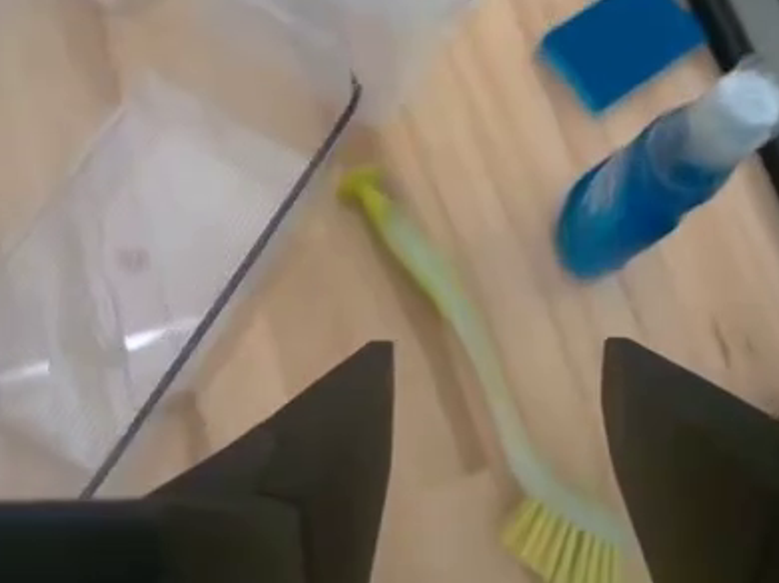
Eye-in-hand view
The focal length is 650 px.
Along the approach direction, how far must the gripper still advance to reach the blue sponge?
Roughly 36.5cm.
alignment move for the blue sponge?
11.7cm right / 4.4cm up.
